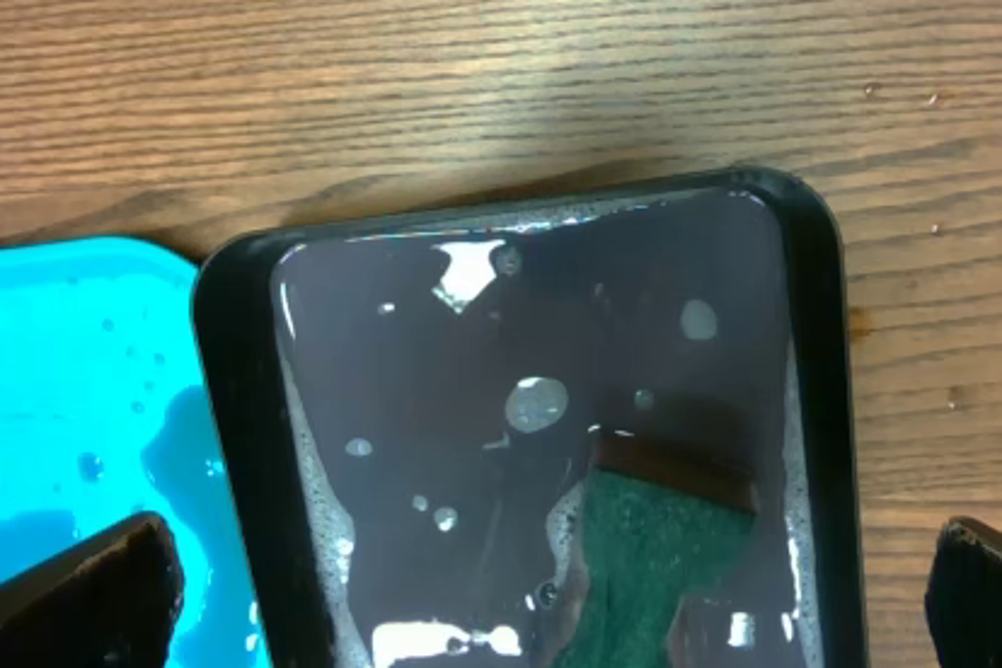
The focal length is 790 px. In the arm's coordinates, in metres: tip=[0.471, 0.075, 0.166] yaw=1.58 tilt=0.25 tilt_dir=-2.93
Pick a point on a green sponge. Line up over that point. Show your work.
Green sponge: pixel (666, 538)
Going straight down, the gripper lands at: (578, 285)
Error right in the image ≈ 0.028 m
Error up in the image ≈ -0.073 m
Image right, in the arm's axes = (cos(yaw), sin(yaw)) = (cos(1.58), sin(1.58)) = (-0.009, 1.000)
Image up, in the arm's axes = (-sin(yaw), cos(yaw)) = (-1.000, -0.009)
Move = error right × image right + error up × image up = 0.028 × (-0.009, 1.000) + (-0.073) × (-1.000, -0.009) = (0.073, 0.029) m
New position = tip + move = (0.471, 0.075) + (0.073, 0.029) = (0.544, 0.104) m
Length of the move = √(0.073² + 0.029²) = 0.079 m
Already lined up (within 0.02 m)? 0.079 ≥ 0.02, so no
